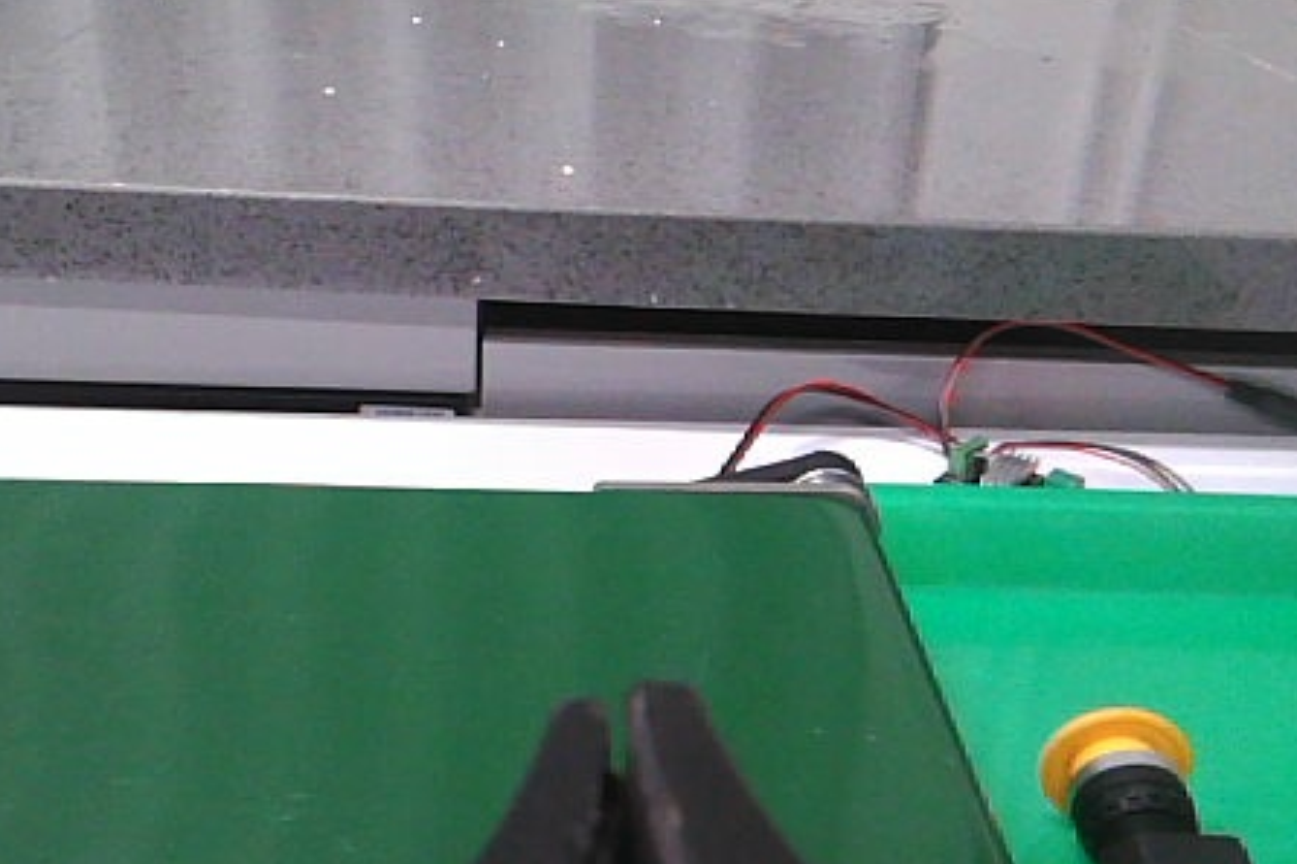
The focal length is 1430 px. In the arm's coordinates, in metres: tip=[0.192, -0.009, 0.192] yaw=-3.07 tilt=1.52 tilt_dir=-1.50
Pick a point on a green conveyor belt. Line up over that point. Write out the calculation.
Green conveyor belt: pixel (274, 656)
Where the gripper would land: below the image
Gap right in the image ≈ -0.079 m
Gap up in the image ≈ 0.176 m
Image right, in the arm's axes = (cos(yaw), sin(yaw)) = (cos(-3.07), sin(-3.07)) = (-0.997, -0.072)
Image up, in the arm's axes = (-sin(yaw), cos(yaw)) = (0.072, -0.997)
Move = gap right * image right + gap up * image up = -0.079 * (-0.997, -0.072) + 0.176 * (0.072, -0.997) = (0.091, -0.170) m
Target = tip + move = (0.192, -0.009) + (0.091, -0.170) = (0.283, -0.179) m
Length of the move = sqrt(0.091^2 + (-0.170)^2) = 0.193 m
Lined up to begin with (within 0.02 m)? 0.193 >= 0.02, so no
